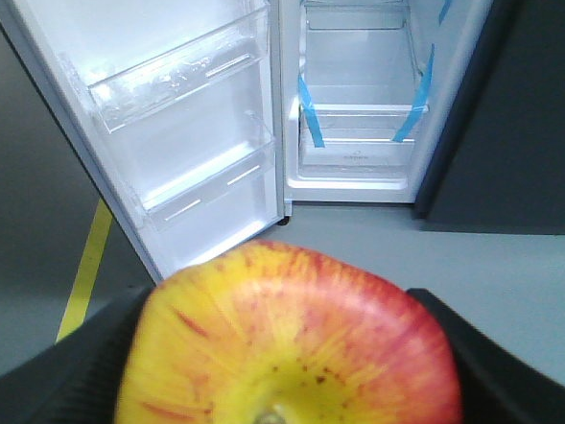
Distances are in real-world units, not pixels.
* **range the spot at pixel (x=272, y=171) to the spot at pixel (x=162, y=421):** 40.0 inches
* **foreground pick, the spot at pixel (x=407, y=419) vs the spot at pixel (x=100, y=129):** The spot at pixel (x=407, y=419)
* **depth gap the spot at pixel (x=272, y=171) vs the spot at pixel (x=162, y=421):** 39.7 inches
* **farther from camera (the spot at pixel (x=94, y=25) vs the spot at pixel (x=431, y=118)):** The spot at pixel (x=431, y=118)
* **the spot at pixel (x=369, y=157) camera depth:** 49.3 inches
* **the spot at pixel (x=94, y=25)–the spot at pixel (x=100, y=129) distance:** 6.0 inches
